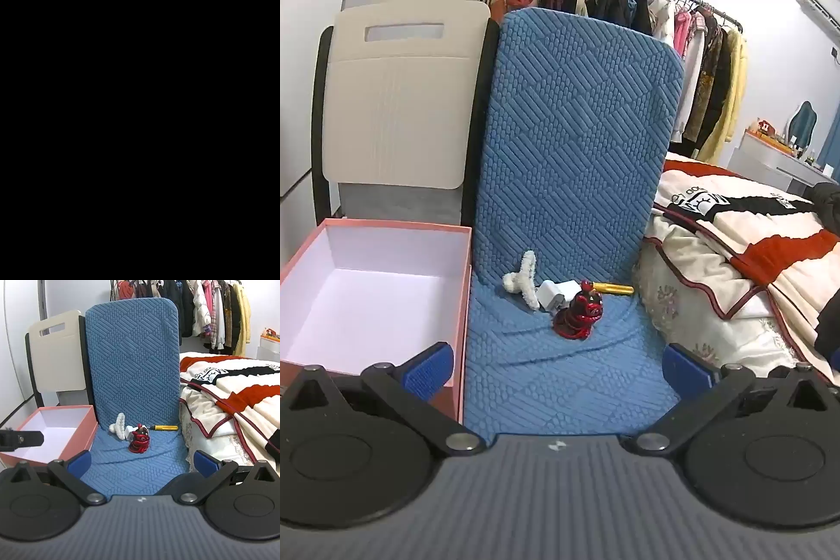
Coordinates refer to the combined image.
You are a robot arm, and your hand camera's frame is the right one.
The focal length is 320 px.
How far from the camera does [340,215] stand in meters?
0.871

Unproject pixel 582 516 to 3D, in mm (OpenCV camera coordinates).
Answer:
(4, 38, 43)

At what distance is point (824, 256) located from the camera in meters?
0.629

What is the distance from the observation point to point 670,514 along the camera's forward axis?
0.041 metres

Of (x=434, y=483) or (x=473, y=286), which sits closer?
(x=434, y=483)

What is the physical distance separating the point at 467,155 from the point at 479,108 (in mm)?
87

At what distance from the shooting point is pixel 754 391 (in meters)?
0.079

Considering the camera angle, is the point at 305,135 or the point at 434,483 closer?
the point at 434,483

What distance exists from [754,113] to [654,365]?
243.2 cm

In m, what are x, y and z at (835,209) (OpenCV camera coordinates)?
(0.957, -0.236, 0.814)

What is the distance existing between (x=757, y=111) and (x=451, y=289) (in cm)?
260.2

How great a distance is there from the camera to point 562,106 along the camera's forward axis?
0.523 meters

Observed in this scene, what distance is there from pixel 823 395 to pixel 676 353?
6.1cm

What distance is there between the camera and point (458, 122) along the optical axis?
0.495 metres

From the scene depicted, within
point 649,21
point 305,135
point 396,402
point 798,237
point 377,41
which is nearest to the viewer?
point 396,402

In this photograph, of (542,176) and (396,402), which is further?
(542,176)

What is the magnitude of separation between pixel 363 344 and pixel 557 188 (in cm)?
44.7

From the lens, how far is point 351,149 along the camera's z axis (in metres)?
0.476

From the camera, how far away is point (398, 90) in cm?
43.8

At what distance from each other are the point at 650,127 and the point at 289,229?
0.860 meters

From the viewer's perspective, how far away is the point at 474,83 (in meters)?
0.464

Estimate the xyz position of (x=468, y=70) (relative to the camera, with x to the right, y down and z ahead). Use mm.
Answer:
(-151, -346, 449)

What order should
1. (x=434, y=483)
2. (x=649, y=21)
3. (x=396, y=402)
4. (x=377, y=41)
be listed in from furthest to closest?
(x=649, y=21) > (x=377, y=41) > (x=396, y=402) > (x=434, y=483)
